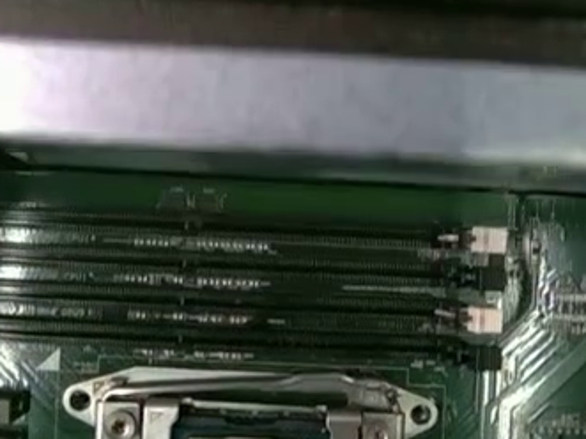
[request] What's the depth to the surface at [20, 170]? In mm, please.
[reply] Somewhere near 193 millimeters.
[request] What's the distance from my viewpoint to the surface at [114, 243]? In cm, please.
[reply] It's about 19.2 centimeters away.
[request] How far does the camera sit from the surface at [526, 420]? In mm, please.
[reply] Depth: 197 millimeters.
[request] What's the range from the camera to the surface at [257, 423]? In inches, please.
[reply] About 7.5 inches.
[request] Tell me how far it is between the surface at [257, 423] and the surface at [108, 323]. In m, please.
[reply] Somewhere around 0.049 meters.
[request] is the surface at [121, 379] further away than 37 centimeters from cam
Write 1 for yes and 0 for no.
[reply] 0
